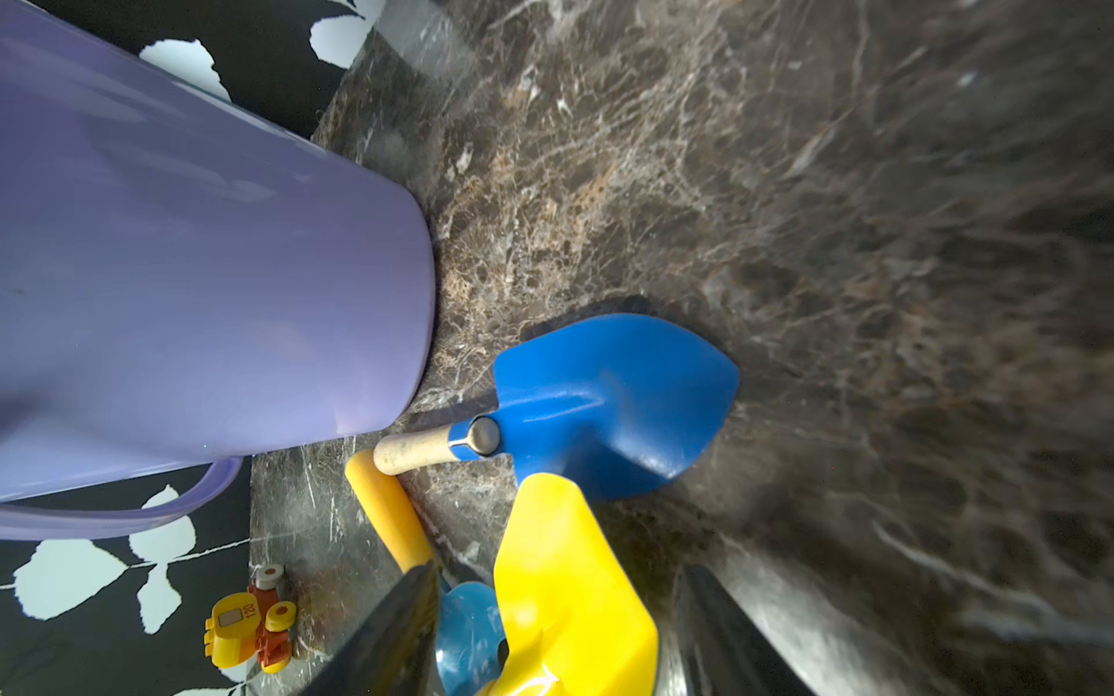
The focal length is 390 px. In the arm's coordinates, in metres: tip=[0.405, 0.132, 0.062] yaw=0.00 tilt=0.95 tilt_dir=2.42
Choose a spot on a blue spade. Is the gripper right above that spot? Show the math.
Blue spade: pixel (607, 398)
Going straight down, the gripper lands at: (617, 553)
Gap right in the picture ≈ -0.013 m
Gap up in the picture ≈ 0.042 m
Picture right, in the arm's axes = (cos(yaw), sin(yaw)) = (cos(0.00), sin(0.00)) = (1.000, 0.000)
Picture up, in the arm's axes = (-sin(yaw), cos(yaw)) = (0.000, 1.000)
Move = gap right * picture right + gap up * picture up = -0.013 * (1.000, 0.000) + 0.042 * (0.000, 1.000) = (-0.013, 0.042) m
Target = tip + move = (0.405, 0.132) + (-0.013, 0.042) = (0.392, 0.174) m
Length of the move = sqrt((-0.013)^2 + 0.042^2) = 0.044 m
Lined up (within 0.02 m)? 0.044 >= 0.02, so no
